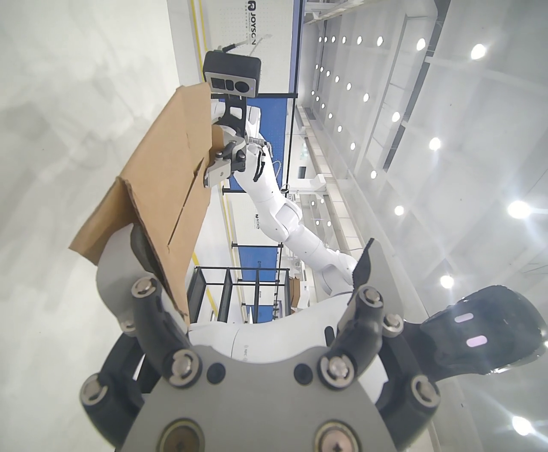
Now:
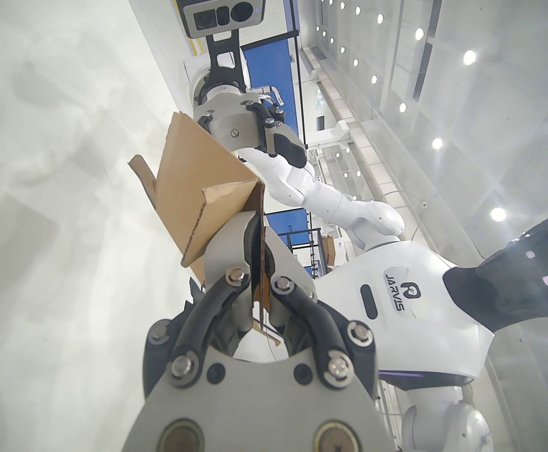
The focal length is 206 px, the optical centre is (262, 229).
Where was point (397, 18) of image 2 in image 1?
[379, 100]
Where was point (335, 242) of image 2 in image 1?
[301, 284]
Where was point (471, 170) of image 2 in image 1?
[425, 238]
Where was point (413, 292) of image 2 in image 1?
hidden
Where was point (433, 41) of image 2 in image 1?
[406, 125]
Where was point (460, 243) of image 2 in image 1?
[411, 302]
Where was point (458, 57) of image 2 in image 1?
[425, 141]
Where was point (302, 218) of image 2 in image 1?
[272, 255]
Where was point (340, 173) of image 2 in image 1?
[312, 220]
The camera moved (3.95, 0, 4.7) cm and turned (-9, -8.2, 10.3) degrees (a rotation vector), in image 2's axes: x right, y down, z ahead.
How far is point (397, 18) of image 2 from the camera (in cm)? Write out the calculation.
Same point in image 1: (379, 100)
Lens distortion: too large to triangulate
Estimated depth ≈ 377.9 cm
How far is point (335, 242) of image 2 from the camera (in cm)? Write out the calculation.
Same point in image 1: (301, 284)
Lens distortion: small
With the camera's turn undone = (301, 284) rotated by (9, 8.2, -10.3) degrees = (338, 242)
Parallax in x = 338 - 335 = 3 px, too small to triangulate
Estimated depth ≈ 225.5 cm
